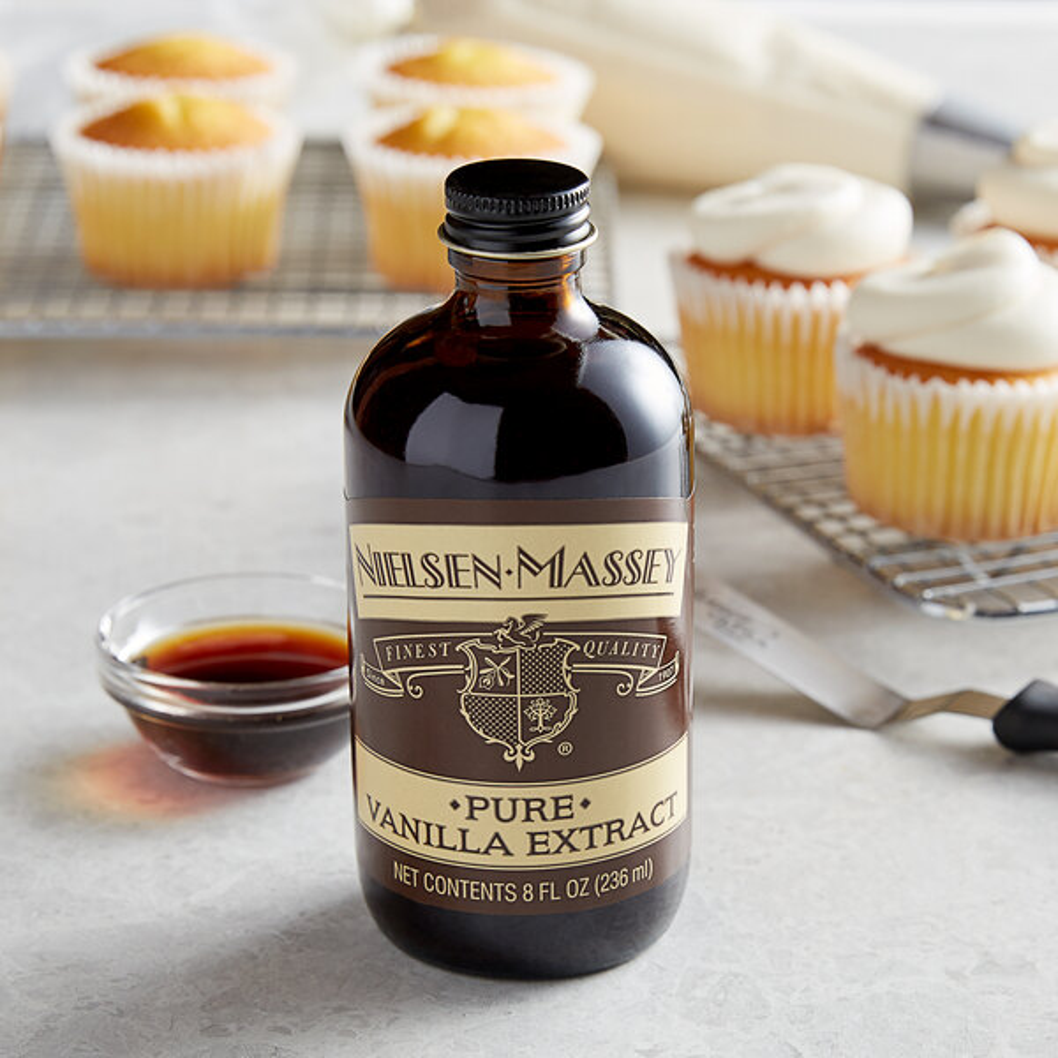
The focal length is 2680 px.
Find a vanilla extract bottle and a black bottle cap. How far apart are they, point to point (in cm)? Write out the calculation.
Vanilla extract bottle: at (522, 603), depth ≈ 46.4 cm
Black bottle cap: at (515, 208), depth ≈ 45.0 cm
Difference in the image plane ≈ 6.7 cm
Depth difference = 46.4 − 45.0 = 1.4 cm
Straight-line distance = √(difference in the image plane² + depth difference²) = √(6.7² + 1.4²) = 6.8 cm
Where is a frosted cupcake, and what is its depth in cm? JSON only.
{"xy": [778, 291], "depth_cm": 72.6}
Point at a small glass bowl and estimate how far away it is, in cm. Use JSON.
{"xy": [230, 707], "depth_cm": 53.8}
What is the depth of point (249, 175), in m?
0.851
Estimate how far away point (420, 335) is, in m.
0.469
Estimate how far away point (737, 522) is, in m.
0.697
